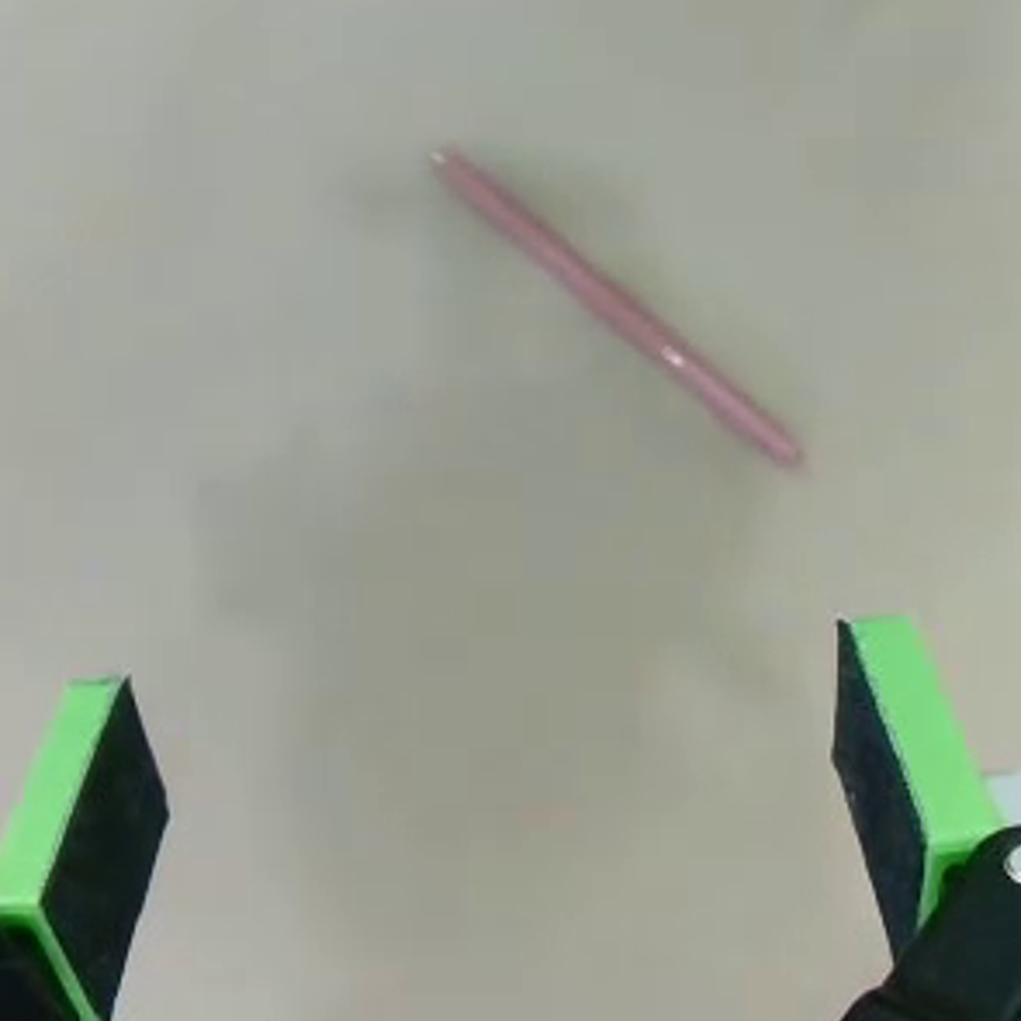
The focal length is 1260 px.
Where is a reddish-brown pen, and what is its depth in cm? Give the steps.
Pixel: (617, 309)
Edges: (435, 153), (799, 462)
Size in pixels = sqrt((799 - 435)^2 + (462 - 153)^2) = 477 px
Physical size ≈ 14.3 cm
Depth = focal length * physical size / size in pixels = 1260 * 14.3 / 477 = 37.8 cm
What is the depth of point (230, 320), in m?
0.38
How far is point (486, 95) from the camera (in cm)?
37.5
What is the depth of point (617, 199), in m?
0.37
